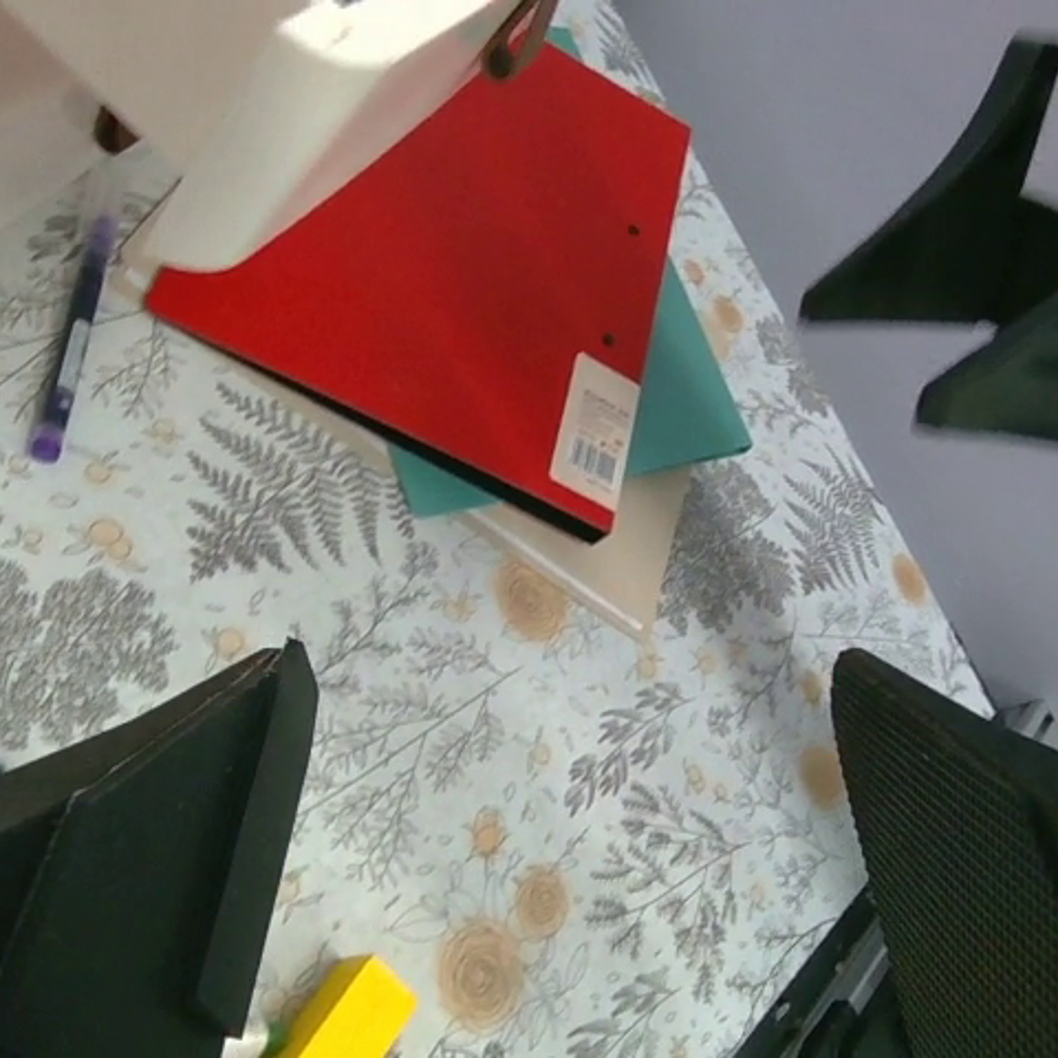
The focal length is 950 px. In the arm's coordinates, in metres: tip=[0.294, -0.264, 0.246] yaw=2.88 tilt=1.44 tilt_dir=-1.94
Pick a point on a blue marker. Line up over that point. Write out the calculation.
Blue marker: at (104, 203)
Going straight down, the gripper lands at: (120, 877)
Gap right in the picture ≈ -0.071 m
Gap up in the picture ≈ 0.262 m
Picture right, in the arm's axes = (cos(yaw), sin(yaw)) = (cos(2.88), sin(2.88)) = (-0.966, 0.259)
Picture up, in the arm's axes = (-sin(yaw), cos(yaw)) = (-0.259, -0.966)
Move = gap right × picture right + gap up × picture up = -0.071 × (-0.966, 0.259) + 0.262 × (-0.259, -0.966) = (0.001, -0.271) m
Target = tip + move = (0.294, -0.264) + (0.001, -0.271) = (0.295, -0.535) m
Distance to move = √(0.001² + (-0.271)²) = 0.271 m
Lined up already (within 0.02 m)? 0.271 ≥ 0.02, so no
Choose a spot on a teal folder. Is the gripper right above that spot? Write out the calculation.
Teal folder: at (688, 424)
Going straight down, the gripper lands at: (120, 877)
Gap right in the picture ≈ 0.246 m
Gap up in the picture ≈ 0.281 m
Picture right, in the arm's axes = (cos(yaw), sin(yaw)) = (cos(2.88), sin(2.88)) = (-0.966, 0.259)
Picture up, in the arm's axes = (-sin(yaw), cos(yaw)) = (-0.259, -0.966)
Move = gap right × picture right + gap up × picture up = 0.246 × (-0.966, 0.259) + 0.281 × (-0.259, -0.966) = (-0.310, -0.208) m
Target = tip + move = (0.294, -0.264) + (-0.310, -0.208) = (-0.016, -0.472) m
Distance to move = √((-0.310)² + (-0.208)²) = 0.373 m
Lined up (within 0.02 m)? 0.373 ≥ 0.02, so no
